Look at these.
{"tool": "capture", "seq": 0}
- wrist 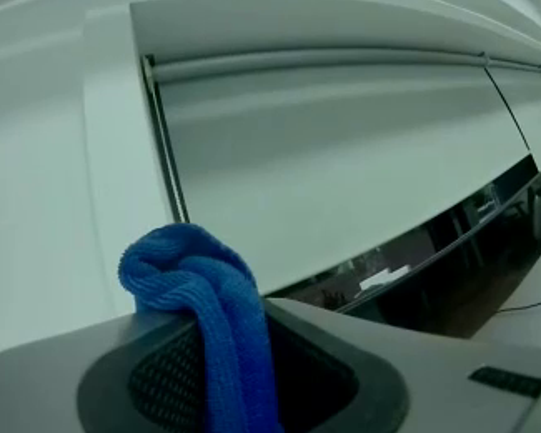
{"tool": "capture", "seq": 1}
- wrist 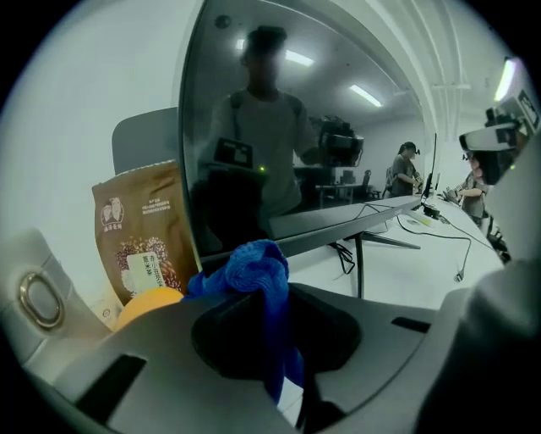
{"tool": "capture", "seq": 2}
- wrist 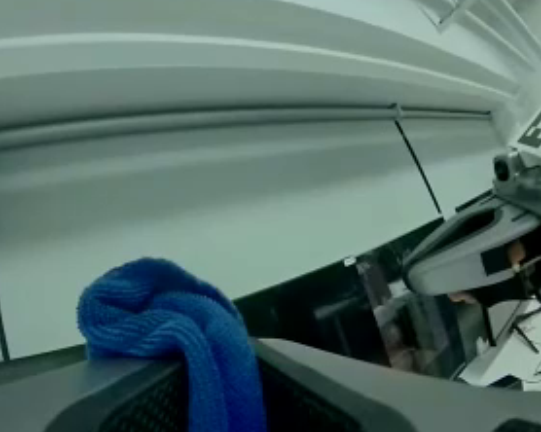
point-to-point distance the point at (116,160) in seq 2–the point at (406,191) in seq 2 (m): 1.215
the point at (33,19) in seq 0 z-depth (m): 0.288
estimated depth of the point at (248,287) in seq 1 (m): 0.078
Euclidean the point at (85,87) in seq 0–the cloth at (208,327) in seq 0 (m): 0.418
